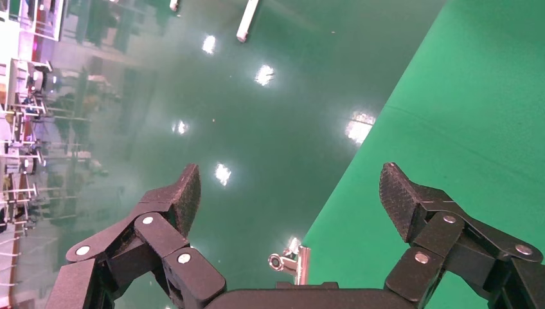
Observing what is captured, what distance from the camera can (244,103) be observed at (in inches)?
20.89

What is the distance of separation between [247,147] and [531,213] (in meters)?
0.397

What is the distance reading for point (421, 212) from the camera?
11.5 cm

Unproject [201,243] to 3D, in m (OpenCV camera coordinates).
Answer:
(-0.161, 0.190, 0.625)

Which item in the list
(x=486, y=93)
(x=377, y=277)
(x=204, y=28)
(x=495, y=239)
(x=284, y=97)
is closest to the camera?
(x=495, y=239)

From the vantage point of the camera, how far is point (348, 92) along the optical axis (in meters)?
0.376

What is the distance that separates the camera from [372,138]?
348mm

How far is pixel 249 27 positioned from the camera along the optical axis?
52.7 centimetres

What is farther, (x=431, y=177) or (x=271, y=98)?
(x=271, y=98)

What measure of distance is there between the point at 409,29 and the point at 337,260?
0.302 metres

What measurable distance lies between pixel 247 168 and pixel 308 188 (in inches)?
5.62

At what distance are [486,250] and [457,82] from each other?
0.246 m

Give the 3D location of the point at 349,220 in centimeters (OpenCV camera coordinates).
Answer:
(10.0, 8.2, 36.9)

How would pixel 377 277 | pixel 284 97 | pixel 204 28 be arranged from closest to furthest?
pixel 377 277 → pixel 284 97 → pixel 204 28

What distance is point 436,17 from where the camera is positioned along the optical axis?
0.300 metres

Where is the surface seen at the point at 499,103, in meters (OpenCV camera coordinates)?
(0.213, -0.051, 0.261)

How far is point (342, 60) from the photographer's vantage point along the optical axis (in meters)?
0.383

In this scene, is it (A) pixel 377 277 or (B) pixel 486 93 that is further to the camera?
(A) pixel 377 277

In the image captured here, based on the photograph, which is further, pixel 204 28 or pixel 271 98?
pixel 204 28

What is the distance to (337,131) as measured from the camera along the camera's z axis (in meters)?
0.387

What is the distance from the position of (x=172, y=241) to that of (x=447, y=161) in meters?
0.293

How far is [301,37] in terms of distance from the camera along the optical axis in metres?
0.435

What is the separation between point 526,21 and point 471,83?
6.2 cm
